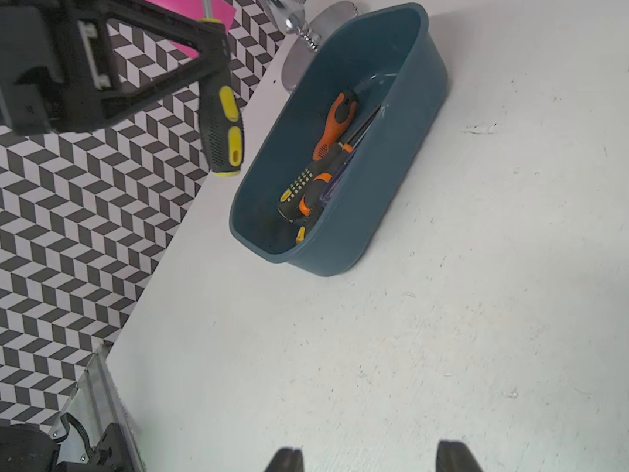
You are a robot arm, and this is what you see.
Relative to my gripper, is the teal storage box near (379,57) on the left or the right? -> right
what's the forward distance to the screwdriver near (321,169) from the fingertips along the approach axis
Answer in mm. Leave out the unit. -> 313
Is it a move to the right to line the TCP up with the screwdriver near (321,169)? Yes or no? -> No
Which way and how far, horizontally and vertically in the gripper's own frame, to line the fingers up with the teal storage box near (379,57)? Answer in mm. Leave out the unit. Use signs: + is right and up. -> [35, 56]
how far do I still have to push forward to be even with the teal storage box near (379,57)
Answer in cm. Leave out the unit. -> 39
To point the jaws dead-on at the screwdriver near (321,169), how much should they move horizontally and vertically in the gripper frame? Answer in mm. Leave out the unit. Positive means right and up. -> [-25, -35]
